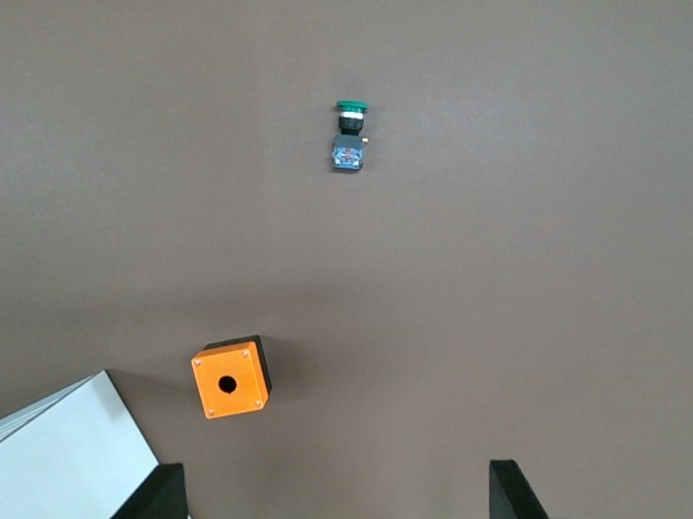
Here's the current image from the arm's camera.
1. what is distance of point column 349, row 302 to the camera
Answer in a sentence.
That's 26.1 inches.
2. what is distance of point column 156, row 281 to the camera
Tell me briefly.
Around 26.4 inches.
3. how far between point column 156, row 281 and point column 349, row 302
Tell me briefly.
Straight line: 9.8 inches.
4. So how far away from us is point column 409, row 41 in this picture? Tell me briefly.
24.3 inches, roughly.
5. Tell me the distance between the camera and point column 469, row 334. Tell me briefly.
Somewhere near 26.1 inches.
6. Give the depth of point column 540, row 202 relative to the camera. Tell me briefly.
25.1 inches.
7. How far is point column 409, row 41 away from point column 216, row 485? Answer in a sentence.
It's about 24.8 inches.
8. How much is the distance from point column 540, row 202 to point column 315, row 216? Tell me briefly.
Just about 11.1 inches.
